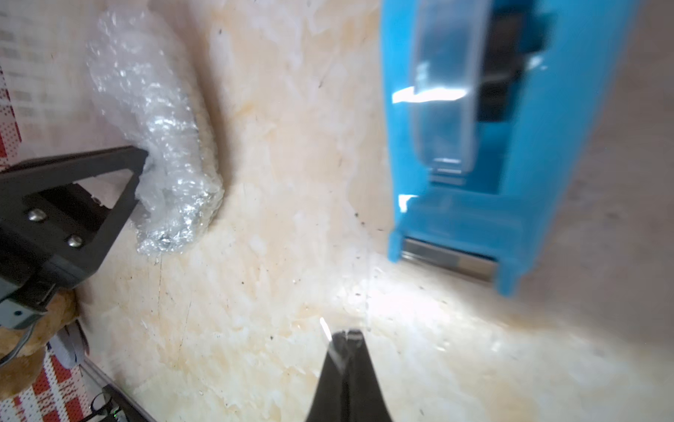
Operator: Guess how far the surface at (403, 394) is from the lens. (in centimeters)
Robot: 13.6 centimeters.
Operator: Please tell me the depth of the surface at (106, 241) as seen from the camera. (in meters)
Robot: 0.169 meters.
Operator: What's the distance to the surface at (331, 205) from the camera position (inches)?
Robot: 5.5 inches.
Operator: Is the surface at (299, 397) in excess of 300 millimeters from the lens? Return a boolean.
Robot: False
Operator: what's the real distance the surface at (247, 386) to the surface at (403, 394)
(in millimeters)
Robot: 151 millimeters.
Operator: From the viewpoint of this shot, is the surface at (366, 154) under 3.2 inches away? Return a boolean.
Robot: False
